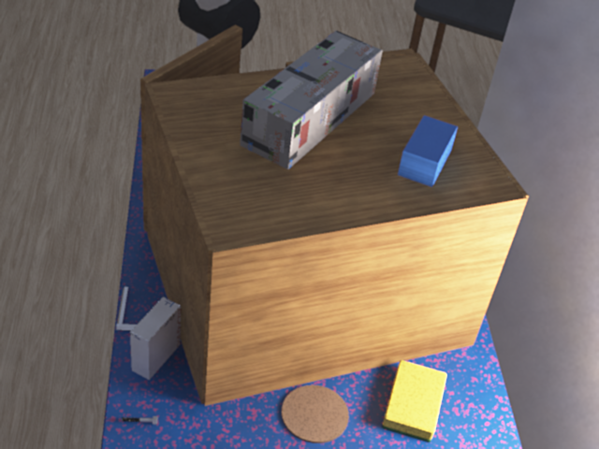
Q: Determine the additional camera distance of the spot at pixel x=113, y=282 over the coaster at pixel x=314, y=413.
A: 47.4in
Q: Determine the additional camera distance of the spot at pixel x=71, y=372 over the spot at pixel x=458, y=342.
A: 34.7in
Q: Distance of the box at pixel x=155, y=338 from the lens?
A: 45.0in
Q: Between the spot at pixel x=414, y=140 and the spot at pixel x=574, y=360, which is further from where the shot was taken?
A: The spot at pixel x=574, y=360
